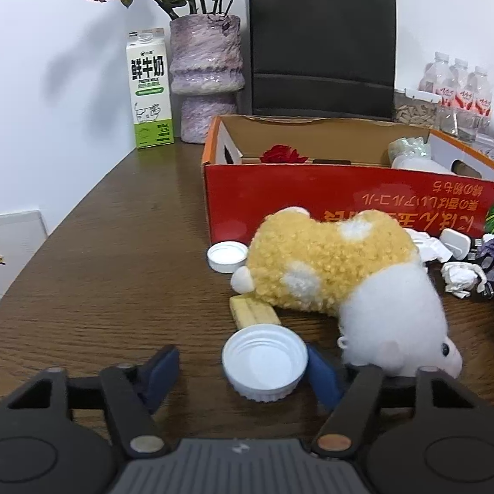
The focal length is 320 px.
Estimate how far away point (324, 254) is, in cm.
16.4
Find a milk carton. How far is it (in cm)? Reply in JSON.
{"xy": [148, 64], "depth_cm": 46.5}
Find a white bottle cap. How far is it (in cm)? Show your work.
Pixel: (264, 359)
Edges: (264, 323), (264, 402)
Size in the image = 402 - 323 = 79 px
Physical size ≈ 3.9 cm
Distance = focal length · physical size / size in the image = 320 · 3.9 / 79 = 15.8 cm
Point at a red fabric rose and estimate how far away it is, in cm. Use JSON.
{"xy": [278, 153], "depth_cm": 36.5}
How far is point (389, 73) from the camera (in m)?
0.442
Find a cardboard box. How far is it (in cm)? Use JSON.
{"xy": [345, 177], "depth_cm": 21.6}
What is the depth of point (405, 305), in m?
0.134
